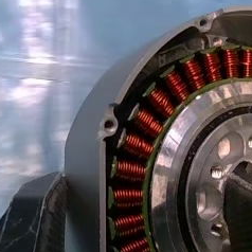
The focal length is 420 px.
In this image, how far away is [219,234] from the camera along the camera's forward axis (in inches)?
4.05

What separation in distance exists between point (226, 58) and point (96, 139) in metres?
0.04

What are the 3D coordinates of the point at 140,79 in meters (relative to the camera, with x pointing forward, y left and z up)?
(0.106, -0.004, 0.011)

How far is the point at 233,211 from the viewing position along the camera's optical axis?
0.314ft

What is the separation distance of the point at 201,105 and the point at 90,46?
0.177 ft

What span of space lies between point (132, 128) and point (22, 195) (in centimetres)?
3.0

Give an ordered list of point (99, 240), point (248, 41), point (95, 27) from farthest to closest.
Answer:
point (95, 27), point (248, 41), point (99, 240)

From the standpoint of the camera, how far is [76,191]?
10.1cm

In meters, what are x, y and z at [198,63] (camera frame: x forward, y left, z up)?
(0.104, -0.018, 0.015)

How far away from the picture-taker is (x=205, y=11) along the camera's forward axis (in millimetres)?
152

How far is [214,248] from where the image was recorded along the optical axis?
10.2cm

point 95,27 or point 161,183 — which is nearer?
point 161,183

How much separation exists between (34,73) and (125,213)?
0.06 metres

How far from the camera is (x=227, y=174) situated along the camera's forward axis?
105mm

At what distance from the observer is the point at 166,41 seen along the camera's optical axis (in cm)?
10.5

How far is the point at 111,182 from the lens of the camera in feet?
0.32

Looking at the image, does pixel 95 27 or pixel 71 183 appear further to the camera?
pixel 95 27
